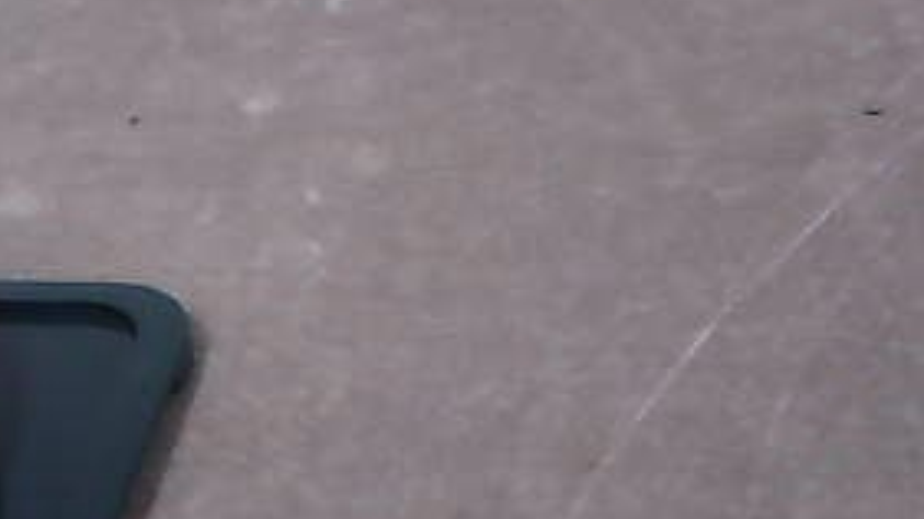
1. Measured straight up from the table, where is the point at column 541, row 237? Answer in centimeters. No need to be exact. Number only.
0
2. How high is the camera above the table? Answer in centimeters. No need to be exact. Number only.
21
